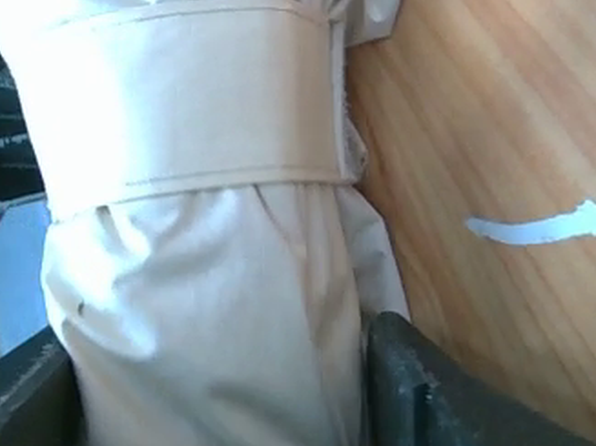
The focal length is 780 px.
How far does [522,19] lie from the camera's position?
0.122 meters

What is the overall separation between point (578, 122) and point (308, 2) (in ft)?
0.153

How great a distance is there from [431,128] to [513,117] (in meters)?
0.020

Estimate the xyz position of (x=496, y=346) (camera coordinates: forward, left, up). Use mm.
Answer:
(137, -34, -22)

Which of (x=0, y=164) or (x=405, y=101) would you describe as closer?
(x=405, y=101)

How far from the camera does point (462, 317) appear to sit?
14.4 cm

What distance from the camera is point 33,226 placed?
43.8cm

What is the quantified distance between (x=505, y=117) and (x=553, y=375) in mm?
42

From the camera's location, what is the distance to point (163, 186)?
12.0 cm

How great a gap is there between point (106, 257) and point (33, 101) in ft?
0.102

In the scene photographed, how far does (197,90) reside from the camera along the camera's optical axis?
12.1 centimetres

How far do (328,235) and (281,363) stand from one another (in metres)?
0.022

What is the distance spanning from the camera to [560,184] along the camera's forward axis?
0.120 meters

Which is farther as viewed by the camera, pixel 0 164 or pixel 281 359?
pixel 0 164

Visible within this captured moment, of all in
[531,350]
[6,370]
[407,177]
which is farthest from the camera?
[407,177]

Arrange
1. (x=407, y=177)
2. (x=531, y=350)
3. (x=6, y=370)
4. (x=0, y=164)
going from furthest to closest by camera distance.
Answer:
(x=0, y=164)
(x=407, y=177)
(x=531, y=350)
(x=6, y=370)

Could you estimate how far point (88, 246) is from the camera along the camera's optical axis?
120 mm

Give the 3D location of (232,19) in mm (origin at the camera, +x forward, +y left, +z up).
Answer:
(122, 10, 32)

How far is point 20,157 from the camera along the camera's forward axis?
0.666 ft

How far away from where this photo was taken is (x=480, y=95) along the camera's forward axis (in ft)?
0.432

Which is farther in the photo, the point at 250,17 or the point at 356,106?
the point at 356,106

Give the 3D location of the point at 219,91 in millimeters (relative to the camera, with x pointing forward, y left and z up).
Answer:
(122, 12, 20)
